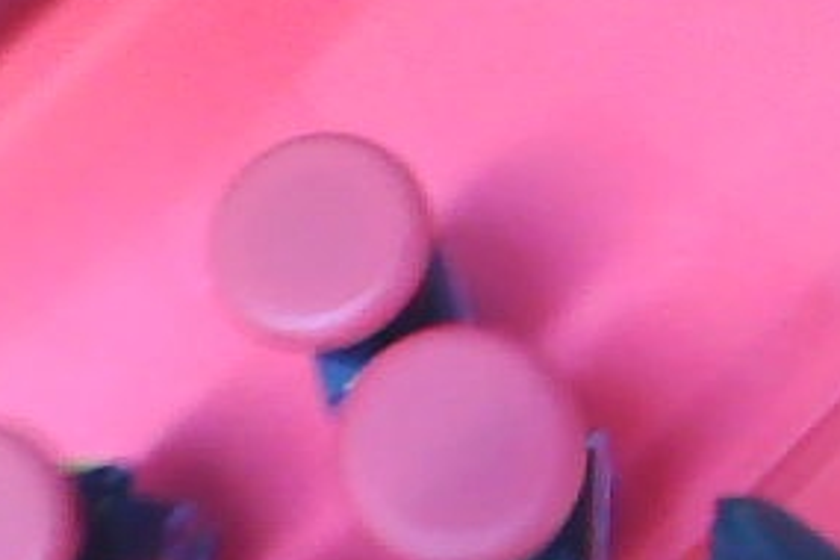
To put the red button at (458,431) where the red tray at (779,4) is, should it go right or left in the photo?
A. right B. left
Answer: A
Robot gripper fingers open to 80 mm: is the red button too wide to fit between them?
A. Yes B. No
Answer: B
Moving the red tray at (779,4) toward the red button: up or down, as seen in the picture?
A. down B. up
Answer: A
